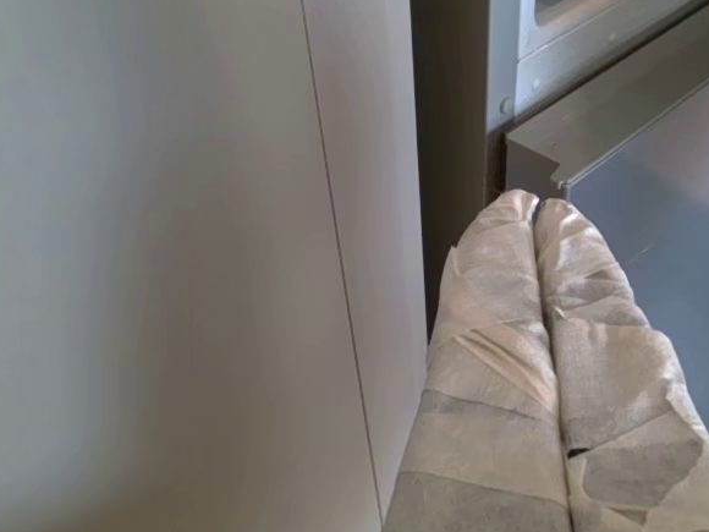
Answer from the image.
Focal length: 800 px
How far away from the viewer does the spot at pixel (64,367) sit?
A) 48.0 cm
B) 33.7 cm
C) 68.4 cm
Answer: B
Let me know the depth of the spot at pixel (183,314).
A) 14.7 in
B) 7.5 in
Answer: A
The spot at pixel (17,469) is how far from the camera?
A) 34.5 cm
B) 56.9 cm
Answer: A
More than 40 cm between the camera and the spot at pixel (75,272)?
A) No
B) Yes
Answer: A
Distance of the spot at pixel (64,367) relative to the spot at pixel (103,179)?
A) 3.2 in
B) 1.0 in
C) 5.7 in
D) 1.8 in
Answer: A
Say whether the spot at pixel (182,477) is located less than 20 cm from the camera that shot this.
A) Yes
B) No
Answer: B
